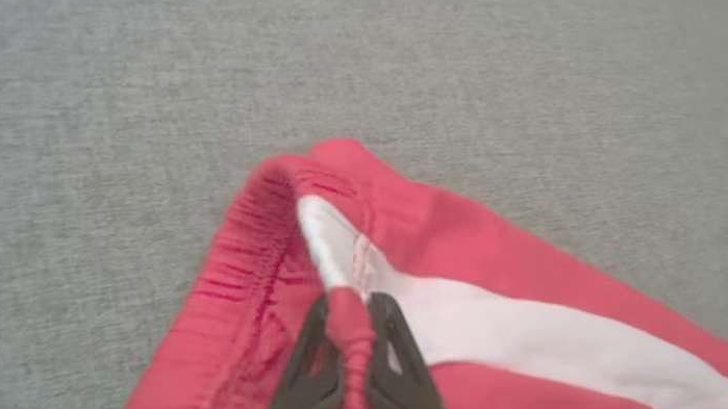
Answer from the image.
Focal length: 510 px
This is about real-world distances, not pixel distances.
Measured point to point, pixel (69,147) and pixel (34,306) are 5cm apart.
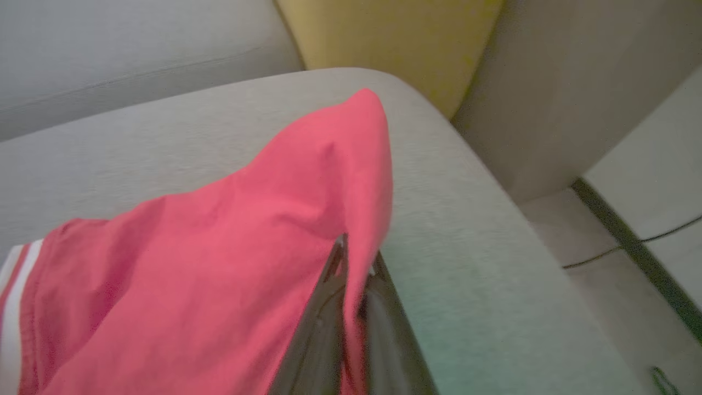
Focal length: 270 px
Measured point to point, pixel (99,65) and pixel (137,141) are 23cm apart.
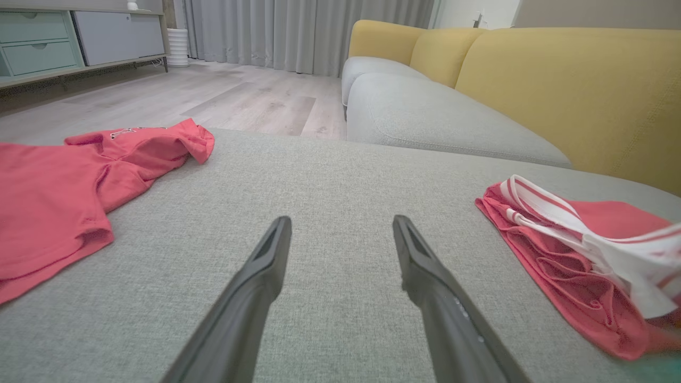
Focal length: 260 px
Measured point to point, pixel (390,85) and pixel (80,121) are 156cm apart.
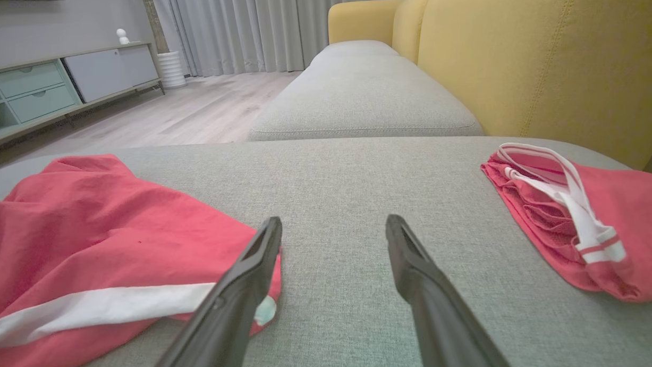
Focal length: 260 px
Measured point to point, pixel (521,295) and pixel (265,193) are 23cm apart.
